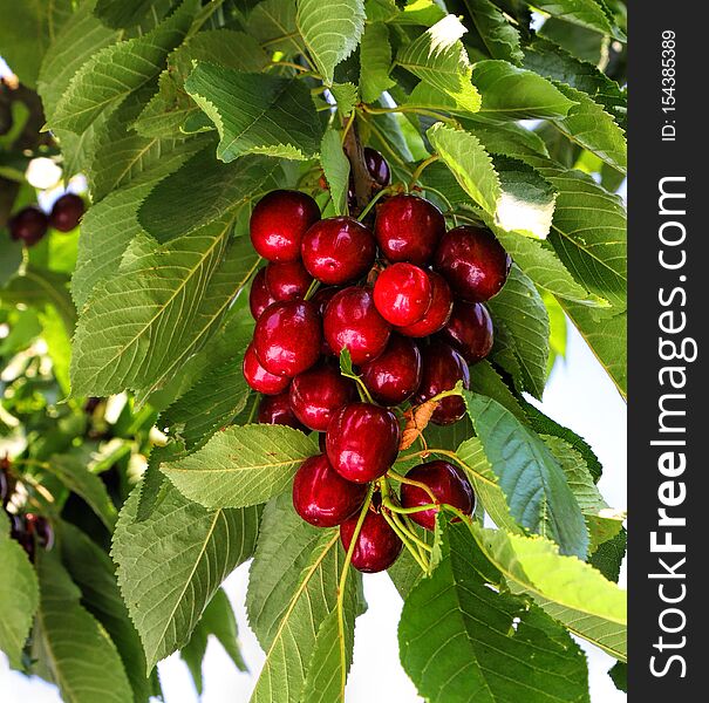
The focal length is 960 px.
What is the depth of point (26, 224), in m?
1.20
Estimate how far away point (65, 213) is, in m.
1.24
